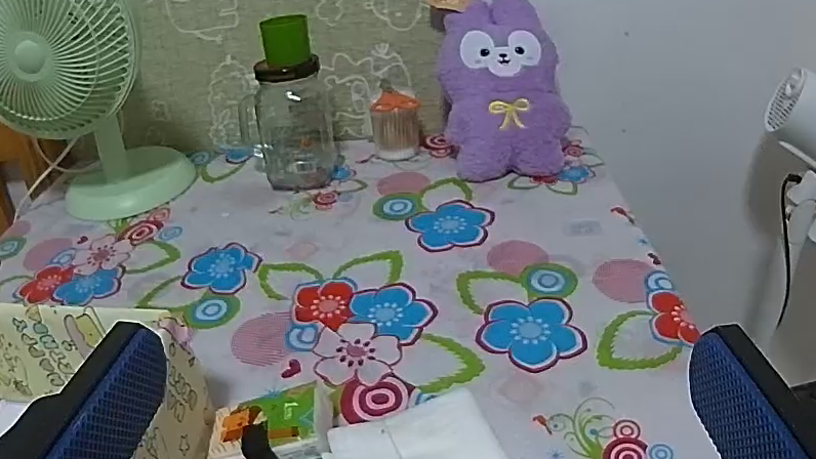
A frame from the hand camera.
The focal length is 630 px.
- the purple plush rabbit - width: 12.4 centimeters
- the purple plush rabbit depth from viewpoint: 69.3 centimeters
